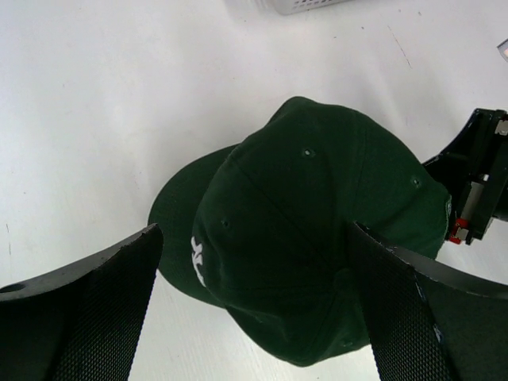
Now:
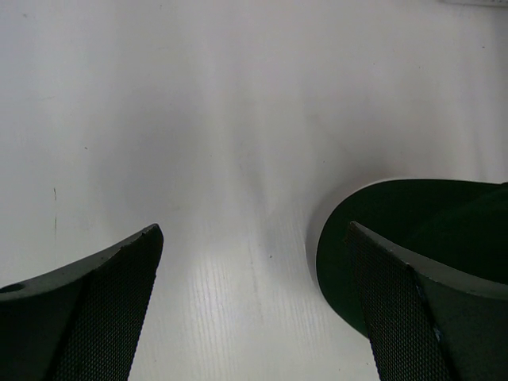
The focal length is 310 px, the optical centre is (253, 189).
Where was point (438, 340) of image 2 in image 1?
on the gripper
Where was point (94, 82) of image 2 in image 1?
[25, 147]
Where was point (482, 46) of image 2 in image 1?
[335, 37]
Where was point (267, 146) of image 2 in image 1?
[154, 163]
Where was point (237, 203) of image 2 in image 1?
[136, 211]
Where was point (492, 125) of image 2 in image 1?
[360, 98]
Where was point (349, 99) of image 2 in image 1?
[216, 112]
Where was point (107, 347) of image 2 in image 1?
on the gripper
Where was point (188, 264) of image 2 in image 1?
hidden
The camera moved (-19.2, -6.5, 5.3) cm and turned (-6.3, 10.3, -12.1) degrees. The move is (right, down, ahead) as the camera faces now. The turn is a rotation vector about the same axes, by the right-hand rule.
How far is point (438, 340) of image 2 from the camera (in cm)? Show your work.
Match in image 1: it moves with the camera, so can't triangulate
Depth ≈ 7.4 cm
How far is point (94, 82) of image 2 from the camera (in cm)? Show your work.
Match in image 1: (25, 147)
Lens distortion: small
With the camera's turn undone = (25, 147) rotated by (6.3, -10.3, 12.1) degrees = (-63, 37)
Shift in x = -63 − 94 = -157 px
Pixels from centre = -63 − 253 = -316 px
Depth = (focal length × move right − pixels from centre × move ahead) ÷ shift = (310 × (-19.2) − (-316) × 5.3) ÷ (-157) = (-5952 − (-1674.8)) ÷ (-157) = -4277.2 ÷ (-157) = 27.2 cm
